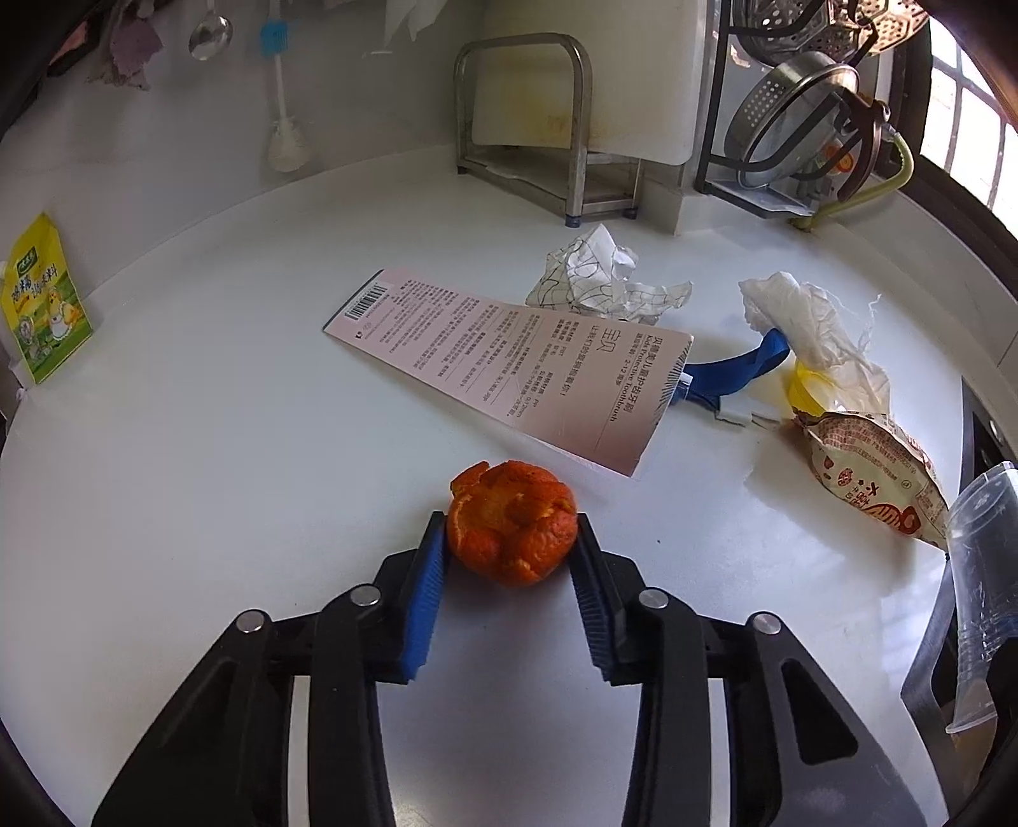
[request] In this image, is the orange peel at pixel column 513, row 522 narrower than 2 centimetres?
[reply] No
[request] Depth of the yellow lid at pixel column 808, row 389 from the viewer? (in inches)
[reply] Depth: 6.0 inches.
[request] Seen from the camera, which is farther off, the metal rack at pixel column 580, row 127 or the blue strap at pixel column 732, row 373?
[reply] It's the metal rack.
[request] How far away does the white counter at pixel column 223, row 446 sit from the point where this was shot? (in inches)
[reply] Its depth is about 6.0 inches.
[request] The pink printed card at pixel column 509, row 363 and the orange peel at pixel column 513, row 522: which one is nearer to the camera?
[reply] The orange peel, I think.
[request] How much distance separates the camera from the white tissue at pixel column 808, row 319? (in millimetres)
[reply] Maybe 141 millimetres.
